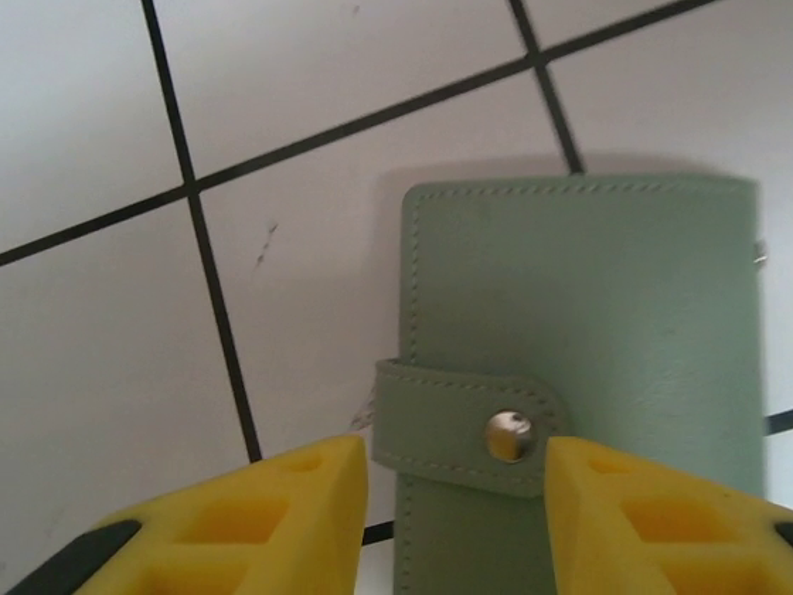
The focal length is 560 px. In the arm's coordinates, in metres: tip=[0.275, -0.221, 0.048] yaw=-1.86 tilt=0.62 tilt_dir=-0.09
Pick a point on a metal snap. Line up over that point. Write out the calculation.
Metal snap: at (509, 434)
Going straight down, the gripper lands at: (467, 442)
Error right in the picture ≈ 0.009 m
Error up in the picture ≈ 0.003 m
Picture right, in the arm's axes = (cos(yaw), sin(yaw)) = (cos(-1.86), sin(-1.86)) = (-0.285, -0.958)
Picture up, in the arm's axes = (-sin(yaw), cos(yaw)) = (0.958, -0.285)
Move = error right * picture right + error up * picture up = 0.009 * (-0.285, -0.958) + 0.003 * (0.958, -0.285) = (0.000, -0.009) m
Target = tip + move = (0.275, -0.221) + (0.000, -0.009) = (0.275, -0.230) m
Length of the move = sqrt(0.000^2 + (-0.009)^2) = 0.009 m
Lined up before the move (within 0.02 m)? 0.009 < 0.02, so yes
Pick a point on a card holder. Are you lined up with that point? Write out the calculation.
Card holder: at (592, 298)
Going straight down, the gripper lands at: (467, 442)
Error right in the picture ≈ 0.026 m
Error up in the picture ≈ 0.030 m
Picture right, in the arm's axes = (cos(yaw), sin(yaw)) = (cos(-1.86), sin(-1.86)) = (-0.285, -0.958)
Picture up, in the arm's axes = (-sin(yaw), cos(yaw)) = (0.958, -0.285)
Move = error right * picture right + error up * picture up = 0.026 * (-0.285, -0.958) + 0.030 * (0.958, -0.285) = (0.021, -0.033) m
Target = tip + move = (0.275, -0.221) + (0.021, -0.033) = (0.296, -0.254) m
Length of the move = sqrt(0.021^2 + (-0.033)^2) = 0.039 m
Lined up (within 0.02 m)? 0.039 >= 0.02, so no
